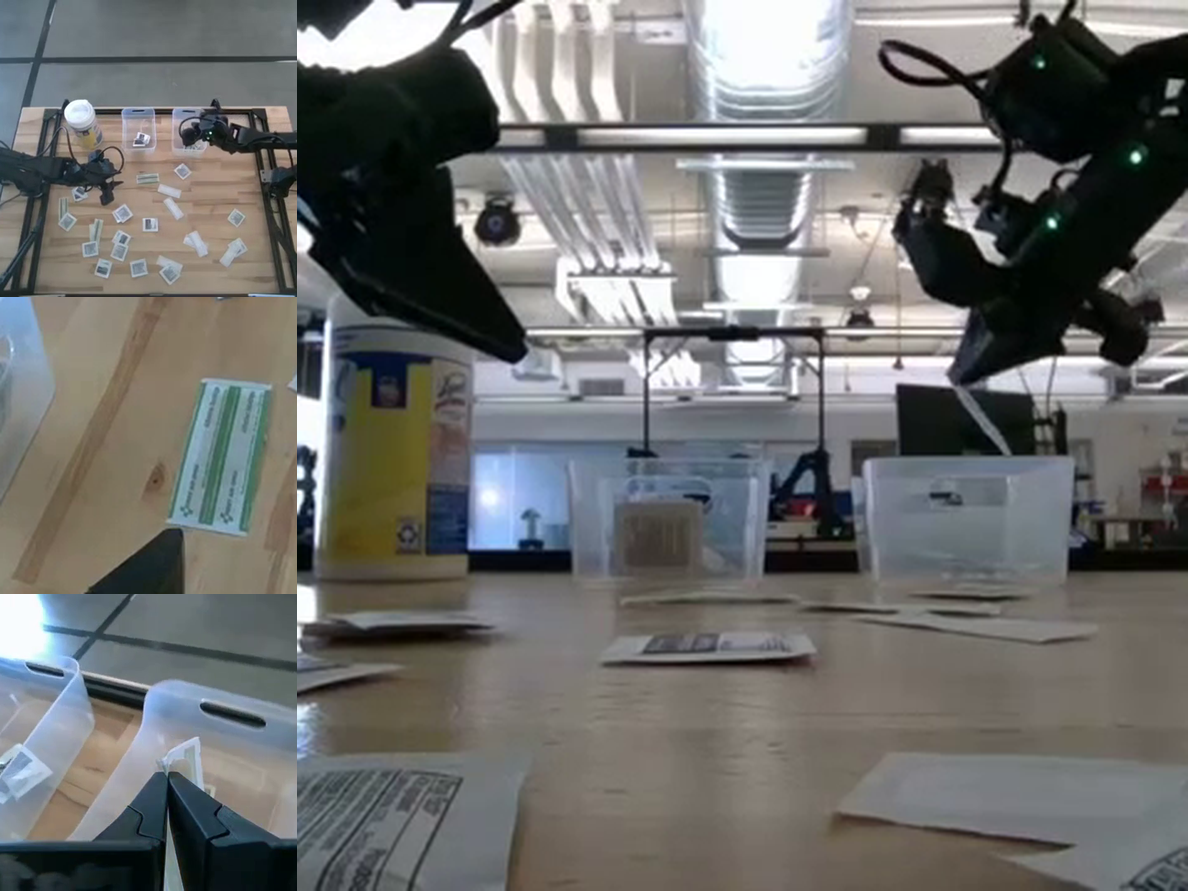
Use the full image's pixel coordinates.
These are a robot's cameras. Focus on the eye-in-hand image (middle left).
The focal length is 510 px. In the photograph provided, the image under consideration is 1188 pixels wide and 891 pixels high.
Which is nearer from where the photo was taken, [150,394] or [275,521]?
[275,521]

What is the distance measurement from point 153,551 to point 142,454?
17.3cm

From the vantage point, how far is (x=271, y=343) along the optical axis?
11.53 inches

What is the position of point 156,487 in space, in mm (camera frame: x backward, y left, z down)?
(-255, -5, 21)

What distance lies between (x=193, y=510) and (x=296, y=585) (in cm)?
6.0

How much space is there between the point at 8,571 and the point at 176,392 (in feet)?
0.414

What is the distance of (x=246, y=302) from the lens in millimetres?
312

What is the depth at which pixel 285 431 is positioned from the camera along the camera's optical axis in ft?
0.854

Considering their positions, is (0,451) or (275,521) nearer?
(275,521)

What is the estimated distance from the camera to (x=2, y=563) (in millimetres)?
247

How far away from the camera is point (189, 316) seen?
313 millimetres

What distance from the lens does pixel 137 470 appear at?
10.31 inches

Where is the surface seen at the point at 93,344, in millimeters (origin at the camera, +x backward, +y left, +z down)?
(-312, 31, -60)

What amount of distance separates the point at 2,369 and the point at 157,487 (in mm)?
90

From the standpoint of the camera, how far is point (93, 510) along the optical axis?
0.254 meters

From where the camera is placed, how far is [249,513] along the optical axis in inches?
9.42

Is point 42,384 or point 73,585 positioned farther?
point 42,384
